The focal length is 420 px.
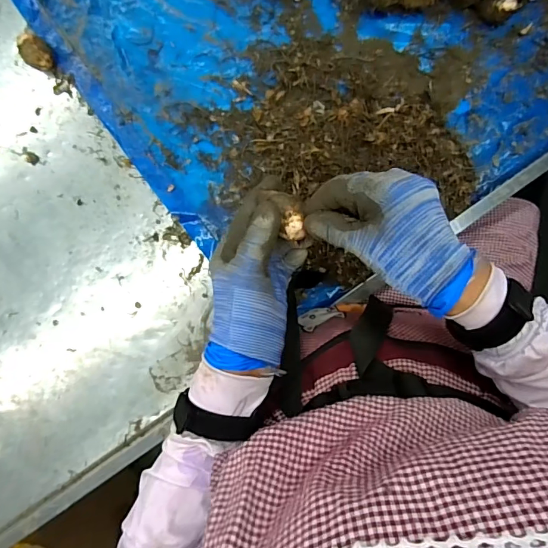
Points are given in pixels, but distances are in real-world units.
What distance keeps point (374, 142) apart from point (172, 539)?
0.457 m

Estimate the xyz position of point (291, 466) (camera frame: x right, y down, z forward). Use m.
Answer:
(0.012, 0.123, 0.273)

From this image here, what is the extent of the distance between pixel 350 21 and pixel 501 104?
23.0cm

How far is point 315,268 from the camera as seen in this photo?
550mm

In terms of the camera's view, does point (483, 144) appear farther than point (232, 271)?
Yes

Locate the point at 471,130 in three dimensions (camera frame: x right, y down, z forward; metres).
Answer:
(0.267, -0.195, 0.540)

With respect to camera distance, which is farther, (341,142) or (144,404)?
(144,404)

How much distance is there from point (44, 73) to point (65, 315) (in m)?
0.303

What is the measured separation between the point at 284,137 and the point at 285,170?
0.140 ft

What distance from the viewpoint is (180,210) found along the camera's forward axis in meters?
0.541

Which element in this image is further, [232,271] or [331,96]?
[331,96]

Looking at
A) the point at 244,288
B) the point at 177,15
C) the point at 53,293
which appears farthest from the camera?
the point at 53,293

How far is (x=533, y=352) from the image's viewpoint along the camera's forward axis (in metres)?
0.300

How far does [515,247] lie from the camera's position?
0.564 m

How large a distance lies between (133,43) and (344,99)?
0.271 metres

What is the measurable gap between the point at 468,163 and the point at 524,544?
468 millimetres

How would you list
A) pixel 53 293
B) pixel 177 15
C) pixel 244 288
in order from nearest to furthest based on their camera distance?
pixel 244 288
pixel 177 15
pixel 53 293

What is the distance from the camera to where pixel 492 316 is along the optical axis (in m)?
0.306

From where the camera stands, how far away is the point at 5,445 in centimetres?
58.1

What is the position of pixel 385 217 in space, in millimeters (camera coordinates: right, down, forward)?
(84, -43, 307)

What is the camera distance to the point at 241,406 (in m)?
0.356

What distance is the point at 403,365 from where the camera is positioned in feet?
1.268

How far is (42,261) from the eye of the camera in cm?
54.9
